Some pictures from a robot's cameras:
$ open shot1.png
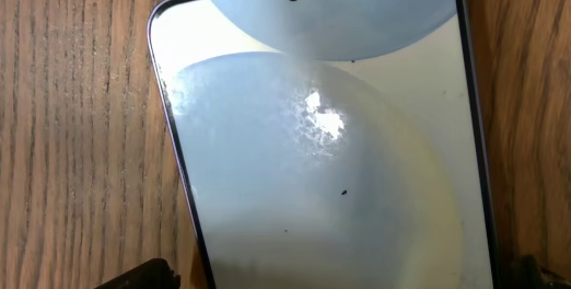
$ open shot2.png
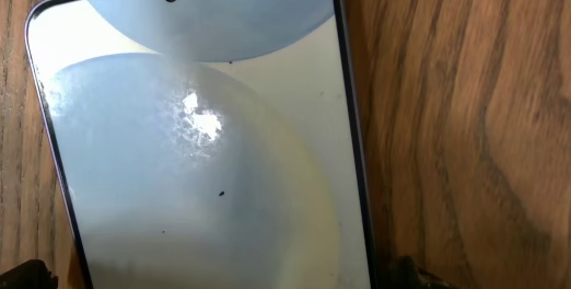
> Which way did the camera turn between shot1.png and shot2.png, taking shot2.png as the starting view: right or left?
left
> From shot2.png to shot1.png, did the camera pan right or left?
left
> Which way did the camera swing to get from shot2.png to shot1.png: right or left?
left
